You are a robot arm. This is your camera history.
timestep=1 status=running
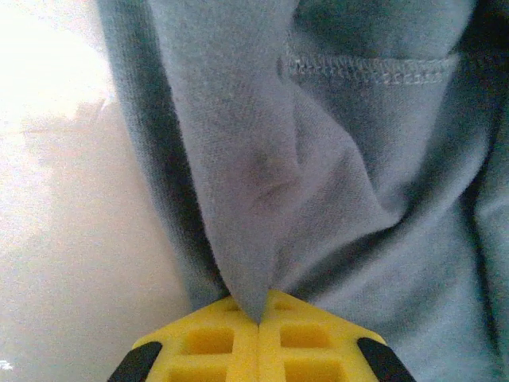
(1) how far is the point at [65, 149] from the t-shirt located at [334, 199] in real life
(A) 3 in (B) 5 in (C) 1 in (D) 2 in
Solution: (A) 3 in
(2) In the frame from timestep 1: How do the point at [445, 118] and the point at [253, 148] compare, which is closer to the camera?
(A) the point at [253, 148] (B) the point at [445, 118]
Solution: (A) the point at [253, 148]
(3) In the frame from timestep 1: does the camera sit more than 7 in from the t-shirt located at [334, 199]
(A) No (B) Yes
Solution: (A) No
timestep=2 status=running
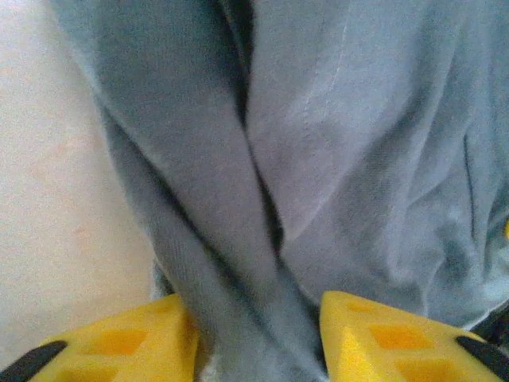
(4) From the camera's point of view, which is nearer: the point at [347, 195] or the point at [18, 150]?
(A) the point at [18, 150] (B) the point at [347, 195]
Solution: (A) the point at [18, 150]
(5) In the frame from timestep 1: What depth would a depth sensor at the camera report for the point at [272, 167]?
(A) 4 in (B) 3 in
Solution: (B) 3 in
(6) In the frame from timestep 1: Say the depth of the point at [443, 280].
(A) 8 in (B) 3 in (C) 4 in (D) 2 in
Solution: (C) 4 in
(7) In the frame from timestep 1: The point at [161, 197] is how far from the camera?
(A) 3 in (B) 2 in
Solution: (A) 3 in
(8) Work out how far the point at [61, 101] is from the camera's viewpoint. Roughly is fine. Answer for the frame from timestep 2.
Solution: 3 in.
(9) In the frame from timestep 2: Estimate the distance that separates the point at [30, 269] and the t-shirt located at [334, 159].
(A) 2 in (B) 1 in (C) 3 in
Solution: (C) 3 in
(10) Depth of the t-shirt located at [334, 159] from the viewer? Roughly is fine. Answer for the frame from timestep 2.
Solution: 4 in.
